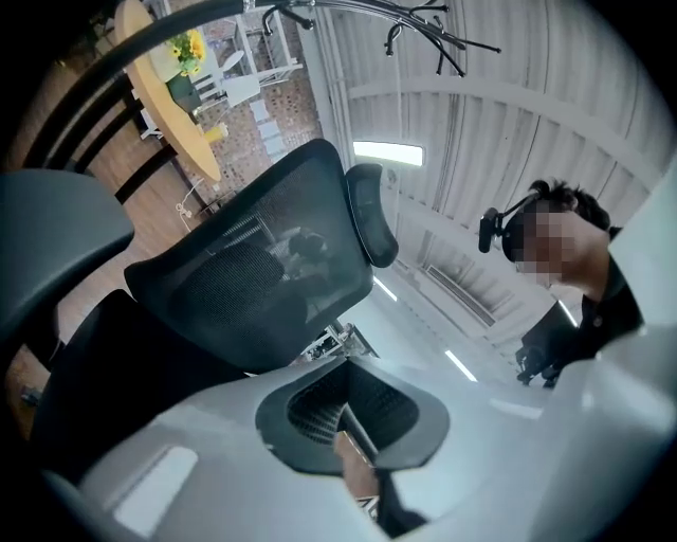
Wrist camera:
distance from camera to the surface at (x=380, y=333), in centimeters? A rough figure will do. 381 cm
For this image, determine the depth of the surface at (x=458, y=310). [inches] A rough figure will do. 84 in
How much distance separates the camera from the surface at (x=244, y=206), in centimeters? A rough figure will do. 25 cm
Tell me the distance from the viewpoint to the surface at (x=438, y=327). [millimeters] 3038 mm
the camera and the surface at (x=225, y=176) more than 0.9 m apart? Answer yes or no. Yes
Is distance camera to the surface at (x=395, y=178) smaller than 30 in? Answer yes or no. No
